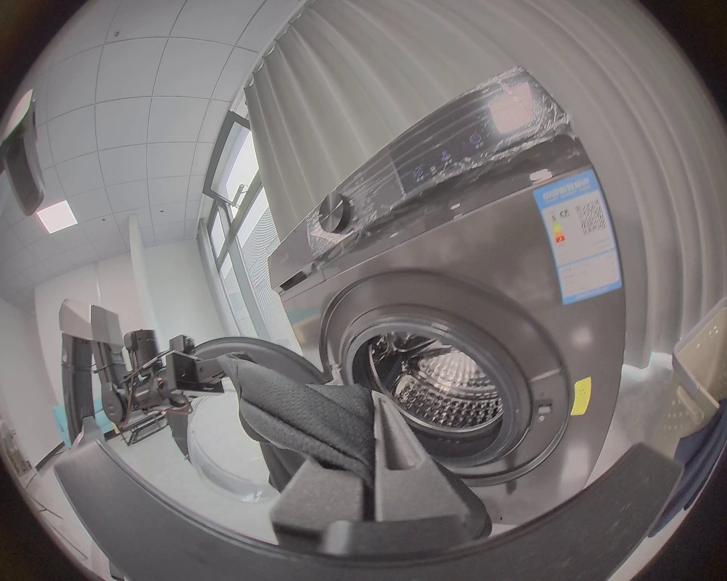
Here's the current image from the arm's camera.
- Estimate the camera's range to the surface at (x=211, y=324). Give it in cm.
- It's about 296.6 cm away.
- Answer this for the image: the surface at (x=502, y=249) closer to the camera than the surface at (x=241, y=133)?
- Yes
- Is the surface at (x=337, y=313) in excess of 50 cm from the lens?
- No
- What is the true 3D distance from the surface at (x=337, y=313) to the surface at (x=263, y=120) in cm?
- ~164.2 cm
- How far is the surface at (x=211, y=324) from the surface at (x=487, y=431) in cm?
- About 402.4 cm, straight-line.
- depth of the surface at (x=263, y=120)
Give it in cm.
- I'd say 107.1 cm.
